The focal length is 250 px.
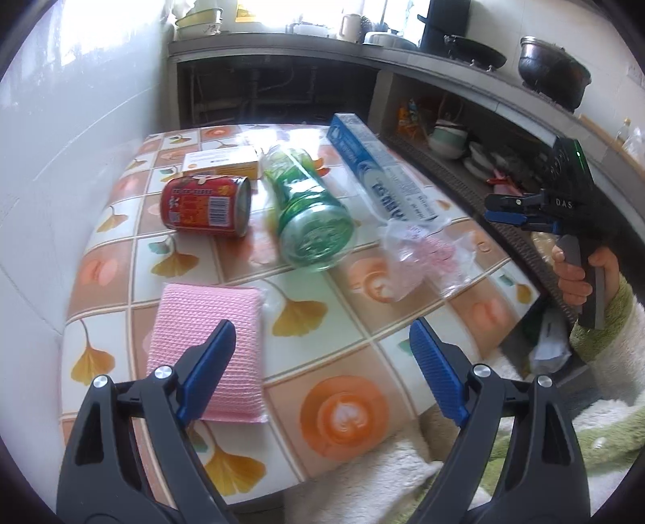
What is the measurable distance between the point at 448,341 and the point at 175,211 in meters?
0.303

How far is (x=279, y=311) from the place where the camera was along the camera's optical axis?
0.213 m

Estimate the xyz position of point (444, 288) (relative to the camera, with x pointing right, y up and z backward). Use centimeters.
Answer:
(13.7, -3.4, -25.5)

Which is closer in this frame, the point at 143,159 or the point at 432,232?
the point at 432,232

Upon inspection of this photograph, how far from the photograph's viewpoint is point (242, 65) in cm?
107.6

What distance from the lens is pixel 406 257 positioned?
0.785 ft

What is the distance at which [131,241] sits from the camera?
0.766 ft

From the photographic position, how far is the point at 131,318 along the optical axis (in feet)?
0.563

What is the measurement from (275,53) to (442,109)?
914 millimetres

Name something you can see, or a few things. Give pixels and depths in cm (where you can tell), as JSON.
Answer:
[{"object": "red can", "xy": [204, 205], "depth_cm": 22.1}, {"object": "clear plastic bag", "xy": [419, 258]}, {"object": "concrete counter", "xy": [444, 60]}, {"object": "pink sponge", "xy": [189, 317], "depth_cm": 16.1}, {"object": "white wall", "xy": [60, 161]}, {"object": "blue toothpaste box", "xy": [383, 177], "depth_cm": 28.7}]

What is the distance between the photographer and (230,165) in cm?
33.2

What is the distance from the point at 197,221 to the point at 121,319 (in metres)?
0.126

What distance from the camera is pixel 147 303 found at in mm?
188

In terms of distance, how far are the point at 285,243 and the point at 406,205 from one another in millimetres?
149

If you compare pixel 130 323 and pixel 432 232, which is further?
pixel 432 232

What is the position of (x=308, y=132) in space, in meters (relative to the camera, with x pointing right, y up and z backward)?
(-0.035, 0.309, -0.553)

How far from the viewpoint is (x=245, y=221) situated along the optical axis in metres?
0.266

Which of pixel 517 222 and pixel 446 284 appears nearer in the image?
pixel 517 222
